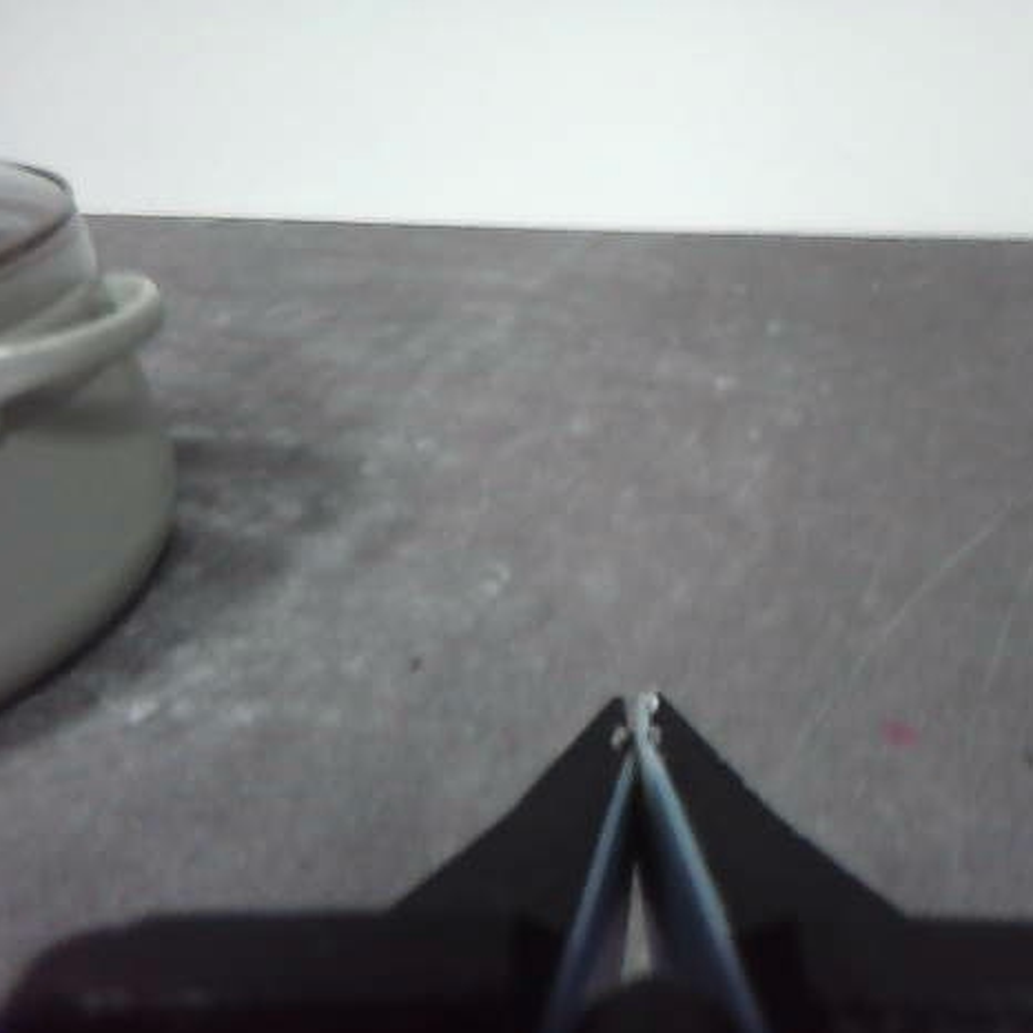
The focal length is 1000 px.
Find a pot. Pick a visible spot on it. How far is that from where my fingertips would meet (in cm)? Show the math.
Where the fingertips would meet: pixel (637, 721), depth ~ 13.4 cm
Pot: pixel (41, 442), depth ~ 29.9 cm
Ahead = object depth - fingertip depth = 29.9 - 13.4 = 16.5 cm
Right of the fingertips ~ -17.7 cm
Down from the fingertips ~ -5.2 cm
Straight-line distance = sqrt(ahead**2 + right**2 + down**2) = sqrt(16.5**2 + (-17.7)**2 + (-5.2)**2) = 24.8 cm
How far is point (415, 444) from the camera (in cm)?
48.4
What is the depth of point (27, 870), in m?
0.274
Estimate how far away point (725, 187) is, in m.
0.759
